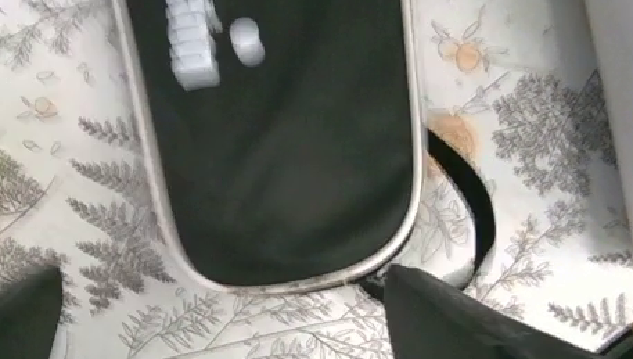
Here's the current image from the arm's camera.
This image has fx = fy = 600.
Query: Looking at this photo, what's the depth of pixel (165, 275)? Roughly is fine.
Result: 10 inches
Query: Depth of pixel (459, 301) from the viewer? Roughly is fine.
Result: 5 inches
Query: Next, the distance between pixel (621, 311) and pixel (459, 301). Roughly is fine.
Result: 8 inches
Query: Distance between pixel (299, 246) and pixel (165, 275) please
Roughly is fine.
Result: 3 inches
